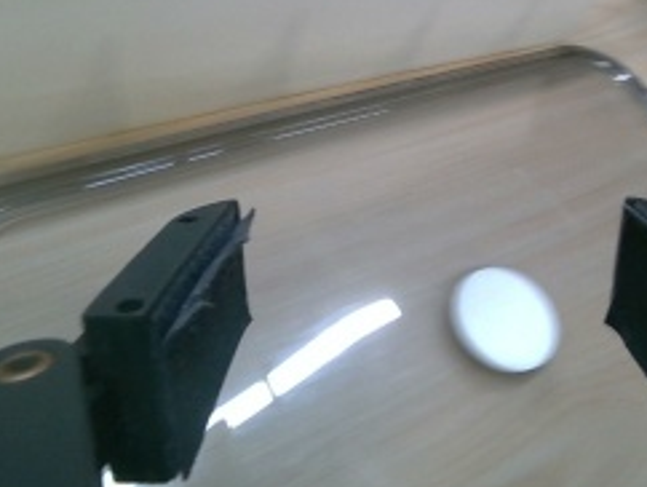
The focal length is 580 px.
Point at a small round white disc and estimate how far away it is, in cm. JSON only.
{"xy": [501, 309], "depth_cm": 18.5}
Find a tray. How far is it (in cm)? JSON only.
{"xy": [423, 180], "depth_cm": 21.6}
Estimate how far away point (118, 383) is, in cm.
6.7
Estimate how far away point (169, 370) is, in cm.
6.8
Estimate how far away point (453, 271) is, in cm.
19.6
